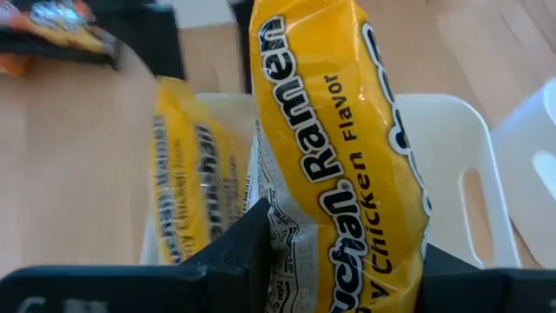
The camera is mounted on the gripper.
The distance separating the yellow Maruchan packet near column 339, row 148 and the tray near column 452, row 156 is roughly 228 mm.
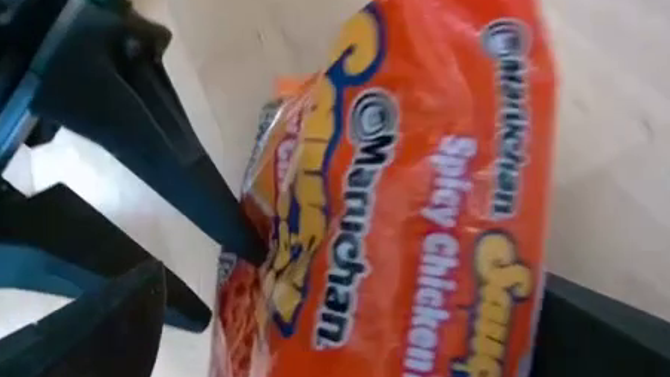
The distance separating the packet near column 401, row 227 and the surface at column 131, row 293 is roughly 48 mm.
